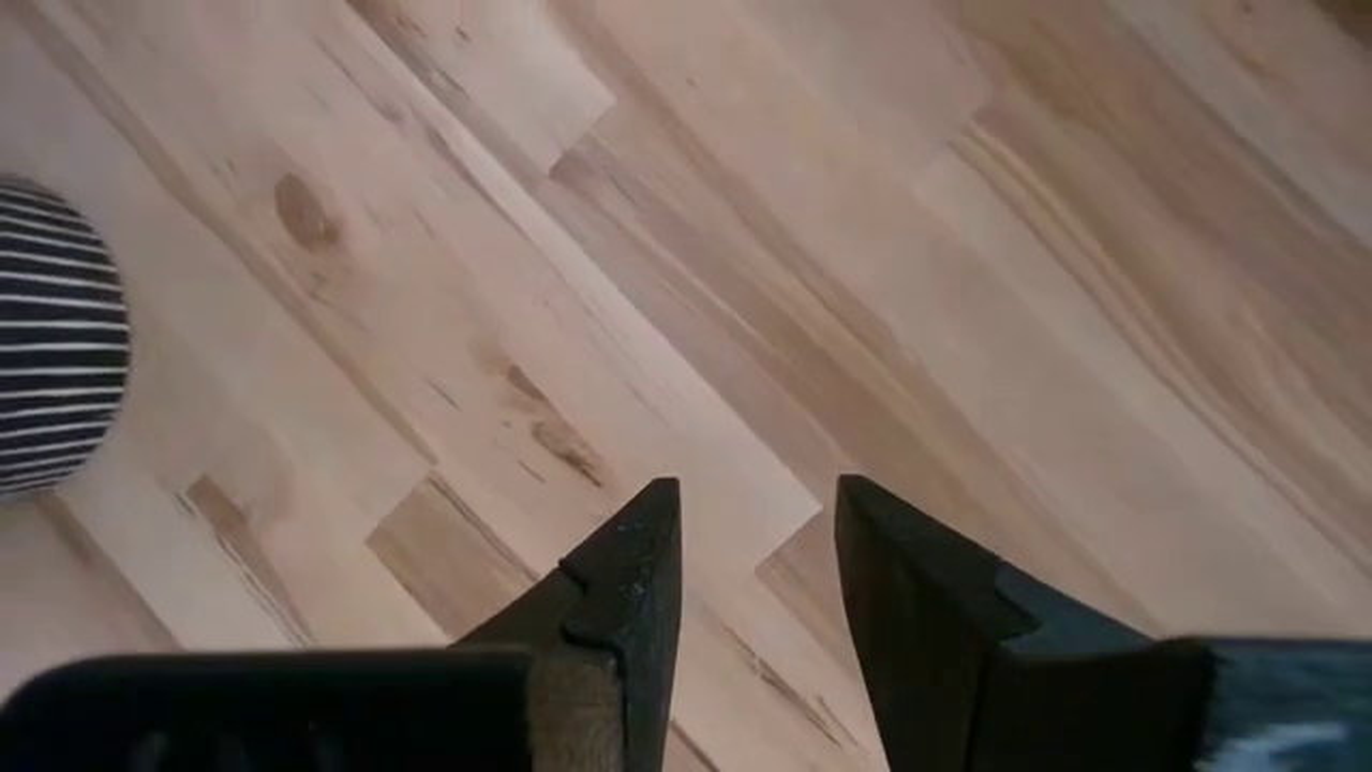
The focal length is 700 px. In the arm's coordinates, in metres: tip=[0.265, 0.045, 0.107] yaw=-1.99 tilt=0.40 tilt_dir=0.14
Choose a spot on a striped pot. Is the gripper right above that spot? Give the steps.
Striped pot: at (65, 312)
Going straight down, the gripper lands at: (811, 437)
Offset right in the picture ≈ -0.256 m
Offset up in the picture ≈ 0.041 m
Picture right, in the arm's axes = (cos(yaw), sin(yaw)) = (cos(-1.99), sin(-1.99)) = (-0.407, -0.913)
Picture up, in the arm's axes = (-sin(yaw), cos(yaw)) = (0.913, -0.407)
Move = offset right × picture right + offset up × picture up = -0.256 × (-0.407, -0.913) + 0.041 × (0.913, -0.407) = (0.142, 0.217) m
New position = tip + move = (0.265, 0.045) + (0.142, 0.217) = (0.407, 0.262) m
Length of the move = √(0.142² + 0.217²) = 0.259 m
Lined up (within 0.02 m)? 0.259 ≥ 0.02, so no
